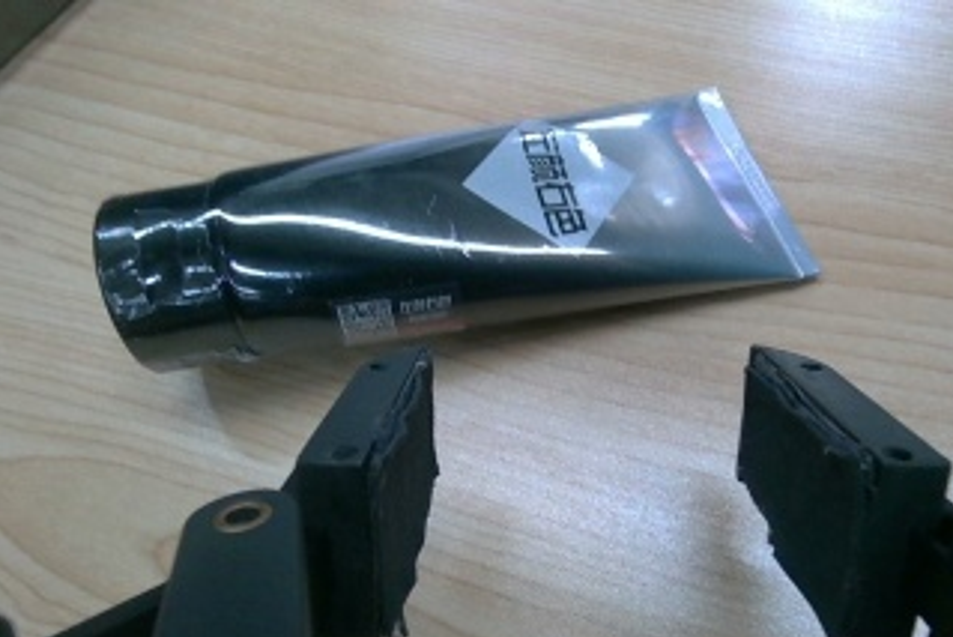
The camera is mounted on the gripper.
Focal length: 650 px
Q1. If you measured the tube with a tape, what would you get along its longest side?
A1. ~14.6 centimeters

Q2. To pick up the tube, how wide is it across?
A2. ~4.2 centimeters

